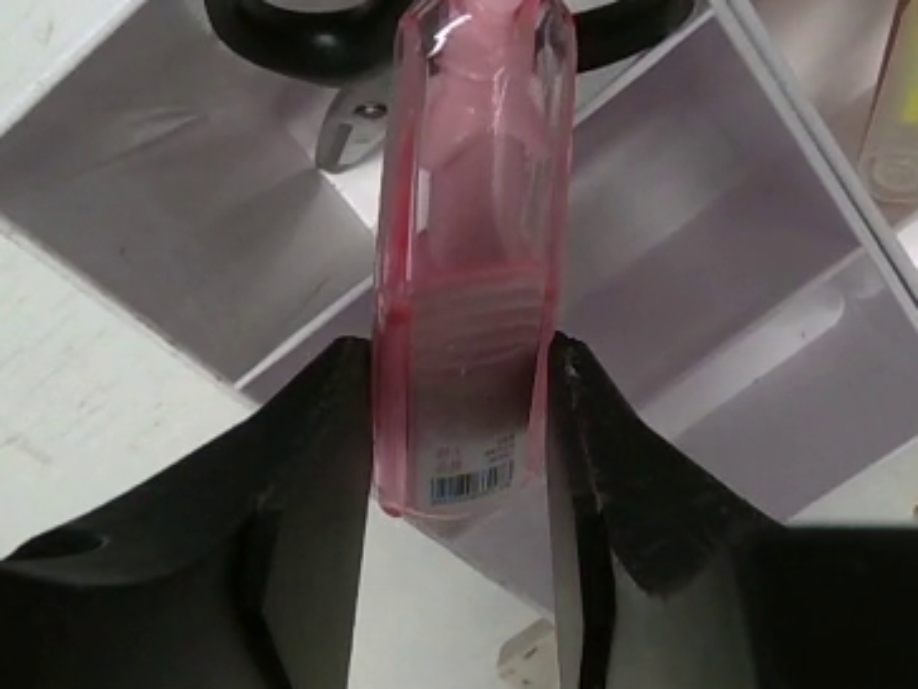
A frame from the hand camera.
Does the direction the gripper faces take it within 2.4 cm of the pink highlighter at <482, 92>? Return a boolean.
False
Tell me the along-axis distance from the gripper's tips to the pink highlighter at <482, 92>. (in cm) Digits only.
1.1
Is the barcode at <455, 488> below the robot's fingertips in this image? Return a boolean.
True
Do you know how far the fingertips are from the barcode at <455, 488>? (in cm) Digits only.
1.8
